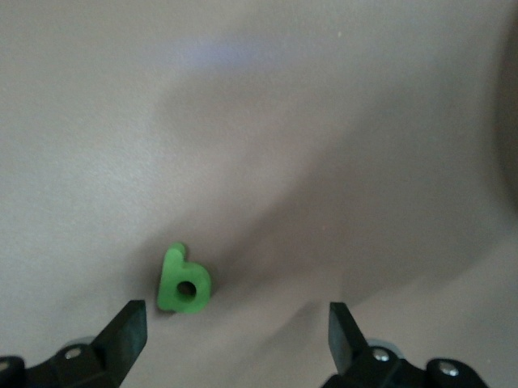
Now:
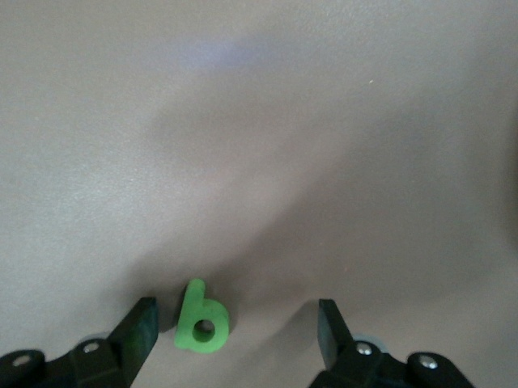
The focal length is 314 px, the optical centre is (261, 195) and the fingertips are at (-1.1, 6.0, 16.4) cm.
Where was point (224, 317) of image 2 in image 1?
[205, 278]
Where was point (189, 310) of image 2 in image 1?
[170, 273]
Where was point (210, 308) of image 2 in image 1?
[191, 270]
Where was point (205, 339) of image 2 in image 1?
[188, 299]
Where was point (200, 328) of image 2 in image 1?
[181, 289]
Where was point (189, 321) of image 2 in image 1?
[171, 283]
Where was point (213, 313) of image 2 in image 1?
[193, 275]
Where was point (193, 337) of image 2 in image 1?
[175, 298]
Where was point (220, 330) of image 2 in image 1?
[201, 291]
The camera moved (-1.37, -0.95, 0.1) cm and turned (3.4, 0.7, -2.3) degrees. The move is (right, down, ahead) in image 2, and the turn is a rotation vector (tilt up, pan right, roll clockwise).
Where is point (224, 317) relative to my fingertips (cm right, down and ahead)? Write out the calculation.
Same point in image 1: (205, 278)
Lens distortion: small
Without the rotation = (205, 278) rotated by (-3.4, -0.7, 2.3) degrees = (196, 296)
Parallax in x = 196 - 224 = -28 px
Pixels from centre = 196 - 261 = -65 px
Depth = (focal length * move right - pixels from centre * move ahead) / parallax = (314 * (-1.37) - (-65) * 0.1) / (-28) = (-430.18 - (-6.5)) / (-28) = -423.68 / (-28) = 15.1 cm
Right of the camera = (x - centre x) * depth / focal length = (224 - 261) * 15.1 / 314 = -1.8 cm
Down from the camera = (y - centre y) * depth / focal length = (317 - 195) * 15.1 / 314 = 5.9 cm
From the fingertips = (right, down, depth) - fingertips = (-1.8, 5.9, 15.1) - (-1.1, 6.0, 16.4) = (-0.7, -0.1, -1.3) cm
Would closing now pinch that exact spot? yes
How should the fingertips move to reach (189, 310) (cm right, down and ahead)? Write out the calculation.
Same point in image 1: (170, 273)
Lens distortion: small
Without the rotation = (170, 273) rotated by (-3.4, -0.7, 2.3) degrees = (161, 290)
Parallax in x = 161 - 189 = -28 px
Pixels from centre = 161 - 261 = -100 px
Depth = (focal length * move right - pixels from centre * move ahead) / parallax = (314 * (-1.37) - (-100) * 0.1) / (-28) = (-430.18 - (-10)) / (-28) = -420.18 / (-28) = 15.0 cm
Right of the camera = (x - centre x) * depth / focal length = (189 - 261) * 15.0 / 314 = -3.4 cm
Down from the camera = (y - centre y) * depth / focal length = (310 - 195) * 15.0 / 314 = 5.5 cm
From the fingertips = (right, down, depth) - fingertips = (-3.4, 5.5, 15.0) - (-1.1, 6.0, 16.4) = (-2.3, -0.5, -1.4) cm
Would closing now pinch that exact spot? maybe
